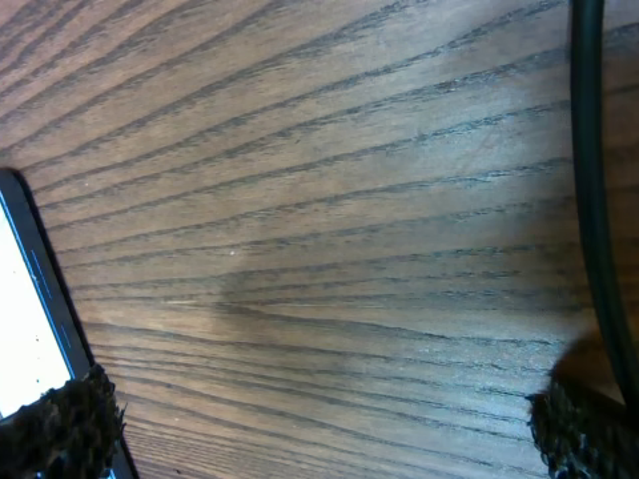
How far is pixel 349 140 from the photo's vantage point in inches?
3.90

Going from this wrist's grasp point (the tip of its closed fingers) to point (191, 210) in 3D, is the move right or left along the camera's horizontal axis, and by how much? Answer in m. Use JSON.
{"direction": "left", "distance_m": 0.041}

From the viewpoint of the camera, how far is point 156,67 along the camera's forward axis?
0.117 meters

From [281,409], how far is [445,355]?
59 mm

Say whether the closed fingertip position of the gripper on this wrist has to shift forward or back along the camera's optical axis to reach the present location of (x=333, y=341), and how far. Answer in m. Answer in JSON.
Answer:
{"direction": "forward", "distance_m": 0.024}

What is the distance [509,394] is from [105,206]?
13.1 cm

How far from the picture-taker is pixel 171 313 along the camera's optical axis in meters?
0.145

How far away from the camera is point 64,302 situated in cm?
16.6

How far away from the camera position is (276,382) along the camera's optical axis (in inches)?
5.27

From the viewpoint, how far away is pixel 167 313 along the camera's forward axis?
146 millimetres

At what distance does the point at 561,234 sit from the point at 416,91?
4.2 cm

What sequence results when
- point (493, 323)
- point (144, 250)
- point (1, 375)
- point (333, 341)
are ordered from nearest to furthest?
point (493, 323)
point (333, 341)
point (144, 250)
point (1, 375)

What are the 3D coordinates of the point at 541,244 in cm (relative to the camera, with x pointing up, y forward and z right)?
(-0.1, 8.8, 4.6)

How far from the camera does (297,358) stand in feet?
0.417

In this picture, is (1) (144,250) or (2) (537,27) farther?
(1) (144,250)

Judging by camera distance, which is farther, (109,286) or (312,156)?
(109,286)

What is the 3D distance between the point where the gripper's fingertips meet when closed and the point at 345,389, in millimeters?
29

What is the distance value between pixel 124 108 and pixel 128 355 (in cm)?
9.1

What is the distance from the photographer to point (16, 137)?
15.2 cm

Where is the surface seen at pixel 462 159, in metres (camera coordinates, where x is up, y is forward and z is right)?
(0.017, 0.089, 0.030)

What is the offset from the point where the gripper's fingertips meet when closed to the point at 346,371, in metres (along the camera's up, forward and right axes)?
(-0.003, 0.026, 0.003)

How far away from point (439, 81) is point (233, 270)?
0.250 ft

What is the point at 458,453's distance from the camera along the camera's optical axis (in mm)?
113

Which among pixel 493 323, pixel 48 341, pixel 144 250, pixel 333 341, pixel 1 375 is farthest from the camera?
pixel 1 375

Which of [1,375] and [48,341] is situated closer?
[48,341]

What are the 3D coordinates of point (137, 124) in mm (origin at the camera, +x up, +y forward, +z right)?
(33, 126, -52)
